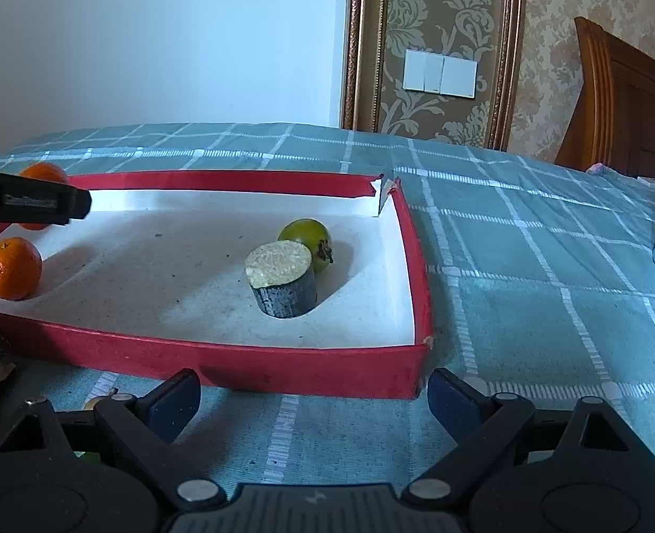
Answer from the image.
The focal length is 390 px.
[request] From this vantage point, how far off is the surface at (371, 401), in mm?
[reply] ~170 mm
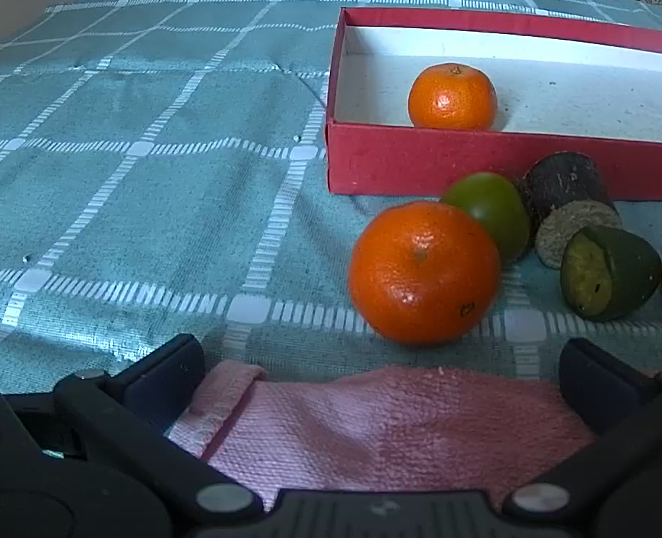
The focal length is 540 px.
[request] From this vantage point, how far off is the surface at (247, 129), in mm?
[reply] ~274 mm
